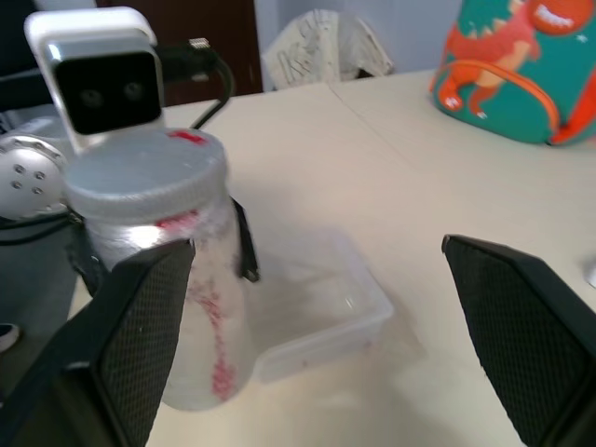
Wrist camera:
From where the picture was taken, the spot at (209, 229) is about 12.6 centimetres away.
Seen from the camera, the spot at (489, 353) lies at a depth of 7.9 centimetres.
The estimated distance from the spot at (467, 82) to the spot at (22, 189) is 55.4 centimetres.
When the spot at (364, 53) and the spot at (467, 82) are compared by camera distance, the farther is the spot at (364, 53).
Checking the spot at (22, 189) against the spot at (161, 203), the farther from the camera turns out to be the spot at (22, 189).
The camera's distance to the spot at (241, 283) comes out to 15.4 centimetres.
